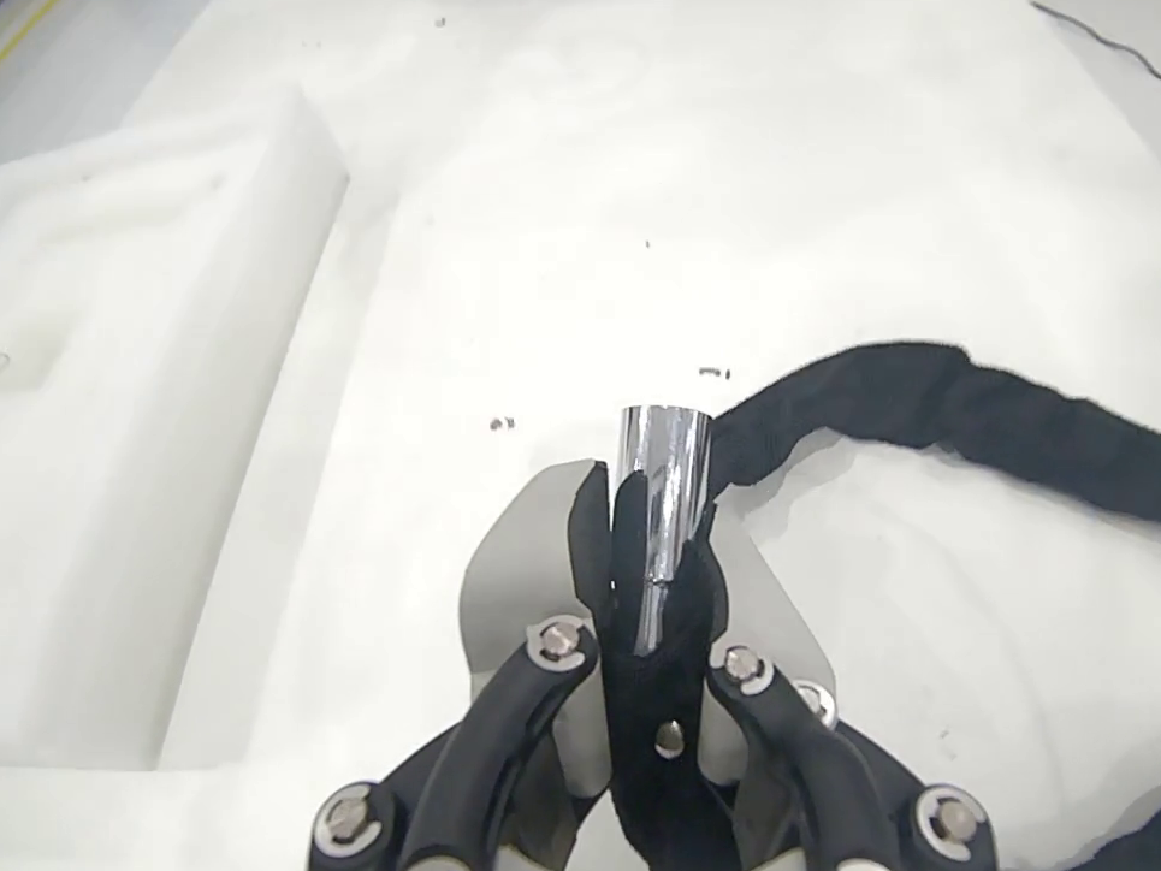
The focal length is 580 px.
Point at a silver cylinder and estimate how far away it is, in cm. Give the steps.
Location: (662, 460)
Opposite edges: (614, 527), (693, 534)
Size in pixels = √((693 - 614)² + (534 - 527)²) = 79 px
Real size ≈ 1.6 cm
Distance from the camera = focal length · real size / size in pixels = 580 · 1.6 / 79 = 11.7 cm
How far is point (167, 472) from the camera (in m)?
0.19
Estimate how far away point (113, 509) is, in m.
0.17
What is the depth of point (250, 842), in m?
0.16
